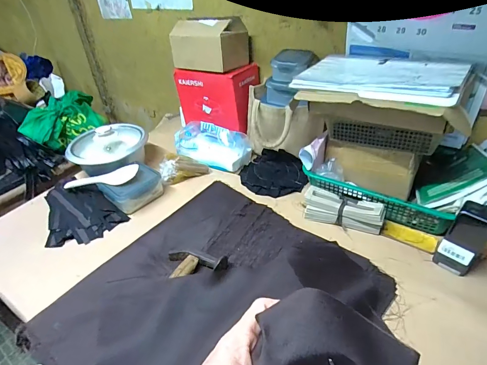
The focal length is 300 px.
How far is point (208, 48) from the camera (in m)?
0.831
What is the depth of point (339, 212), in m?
0.639
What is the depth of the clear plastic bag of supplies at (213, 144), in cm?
89.2
